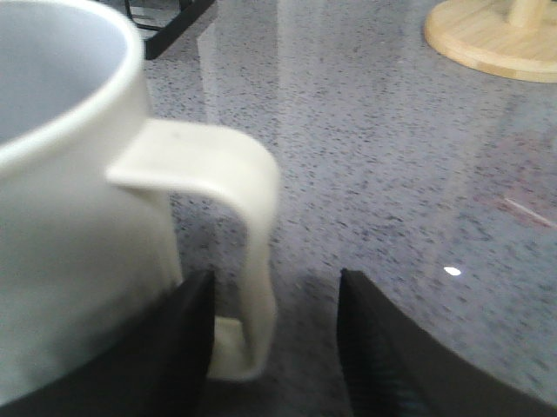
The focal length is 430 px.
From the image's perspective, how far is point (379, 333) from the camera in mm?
78

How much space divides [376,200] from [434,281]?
4.6cm

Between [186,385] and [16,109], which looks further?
[16,109]

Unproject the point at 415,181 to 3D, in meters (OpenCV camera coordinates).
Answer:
(0.066, -0.008, 0.202)

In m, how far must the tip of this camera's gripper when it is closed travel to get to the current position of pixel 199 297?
0.028

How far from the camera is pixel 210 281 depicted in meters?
0.107

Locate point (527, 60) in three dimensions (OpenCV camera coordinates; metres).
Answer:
(0.157, -0.086, 0.269)

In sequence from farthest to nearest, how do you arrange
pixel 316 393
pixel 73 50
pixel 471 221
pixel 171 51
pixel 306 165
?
pixel 171 51
pixel 306 165
pixel 471 221
pixel 316 393
pixel 73 50

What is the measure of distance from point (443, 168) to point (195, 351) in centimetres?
16.5

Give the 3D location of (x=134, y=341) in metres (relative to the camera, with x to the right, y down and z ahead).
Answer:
(-0.027, 0.027, 0.082)

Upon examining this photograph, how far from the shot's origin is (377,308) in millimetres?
87

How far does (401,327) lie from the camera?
0.262 feet

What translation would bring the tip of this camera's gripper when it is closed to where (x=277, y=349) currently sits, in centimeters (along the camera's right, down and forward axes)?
(-0.2, 1.7, 2.4)

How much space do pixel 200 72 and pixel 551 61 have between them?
22.0cm

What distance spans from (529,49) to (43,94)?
290mm

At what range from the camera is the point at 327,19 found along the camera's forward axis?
34.9 cm

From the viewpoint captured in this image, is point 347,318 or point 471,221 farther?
point 471,221

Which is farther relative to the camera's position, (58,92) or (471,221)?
(471,221)

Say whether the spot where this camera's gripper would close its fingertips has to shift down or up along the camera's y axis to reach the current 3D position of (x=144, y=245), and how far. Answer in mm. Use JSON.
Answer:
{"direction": "up", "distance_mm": 21}

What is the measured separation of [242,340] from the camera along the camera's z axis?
0.131 meters

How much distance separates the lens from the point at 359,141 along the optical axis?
22.5 centimetres

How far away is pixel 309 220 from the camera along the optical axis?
0.183 meters

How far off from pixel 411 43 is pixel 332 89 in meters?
0.093

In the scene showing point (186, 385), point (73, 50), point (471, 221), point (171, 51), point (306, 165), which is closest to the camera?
point (186, 385)

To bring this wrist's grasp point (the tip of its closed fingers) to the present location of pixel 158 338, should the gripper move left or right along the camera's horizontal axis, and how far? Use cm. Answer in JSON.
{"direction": "left", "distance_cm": 2.5}

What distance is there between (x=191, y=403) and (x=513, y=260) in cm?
14.1

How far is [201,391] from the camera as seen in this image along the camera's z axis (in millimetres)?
86
